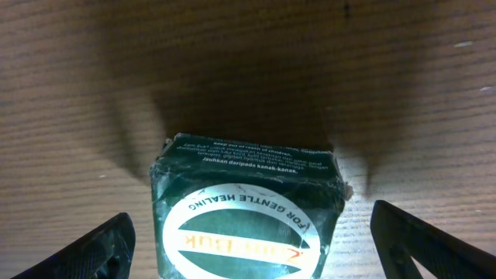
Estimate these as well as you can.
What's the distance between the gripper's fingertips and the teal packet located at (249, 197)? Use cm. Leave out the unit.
2.2
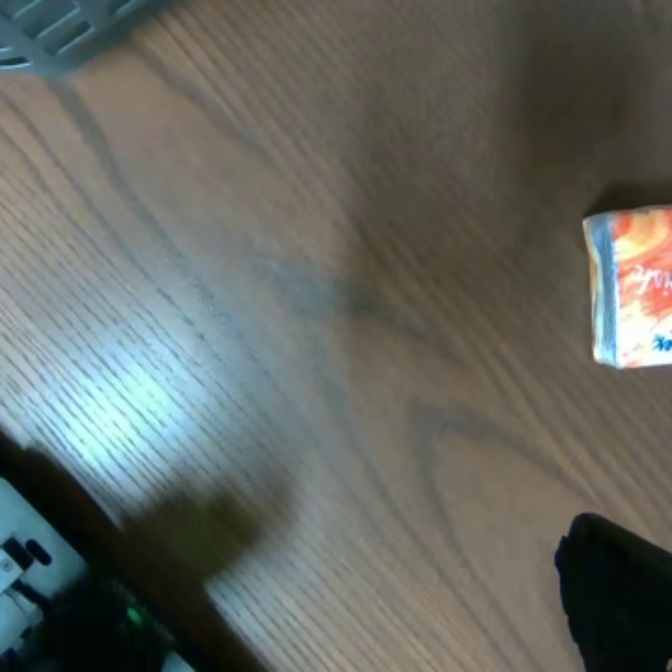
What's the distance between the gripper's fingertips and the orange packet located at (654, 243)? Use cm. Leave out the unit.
25.9
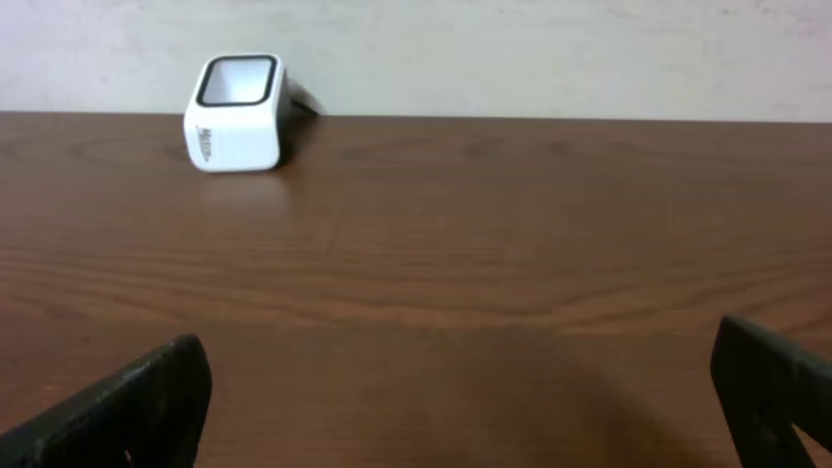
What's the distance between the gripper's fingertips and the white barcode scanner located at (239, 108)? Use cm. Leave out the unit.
43.9
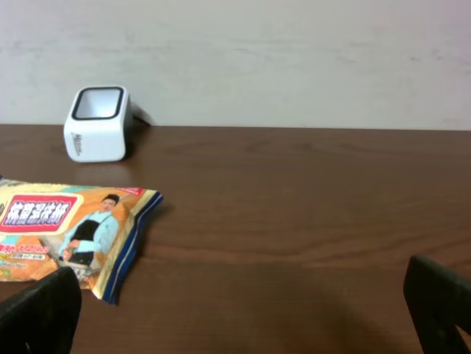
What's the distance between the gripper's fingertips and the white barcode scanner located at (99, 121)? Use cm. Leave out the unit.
43.9
